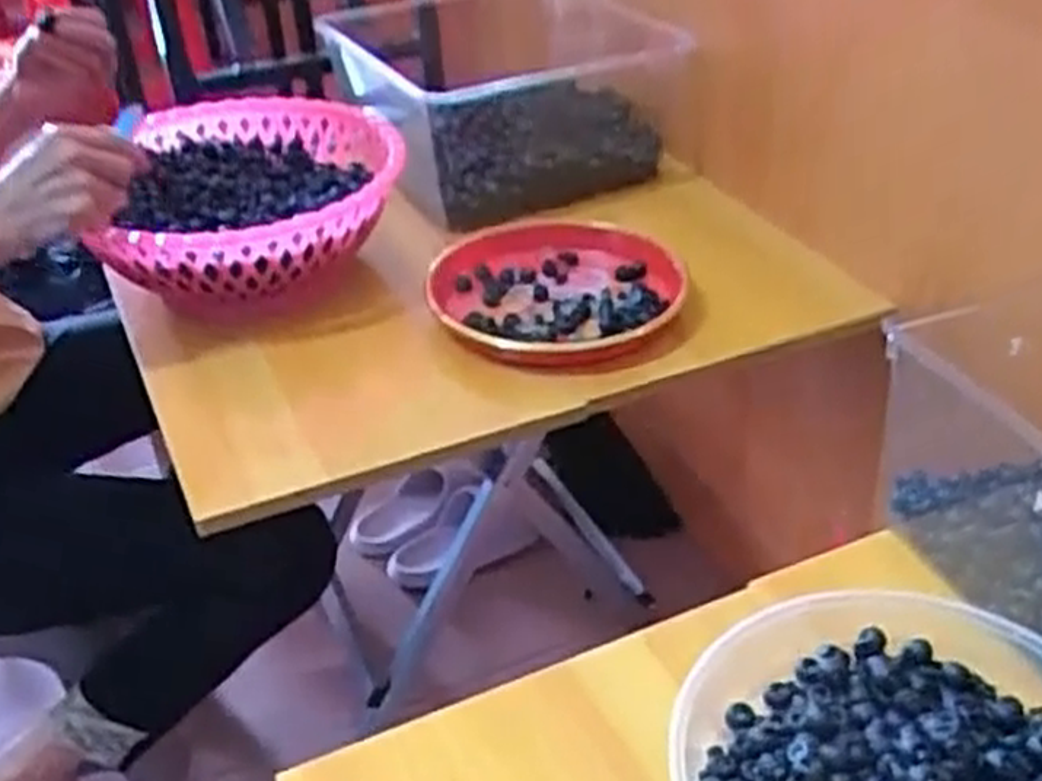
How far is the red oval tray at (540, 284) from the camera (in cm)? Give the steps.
Endpoints: (424, 293), (689, 293)
Real size: about 22.8 cm
Size in pixels = 689 - 424 = 265 px
Focal length: about 1120 px
Distance from the camera = focal length * real size / size in pixels = 1120 * 22.8 / 265 = 96.4 cm
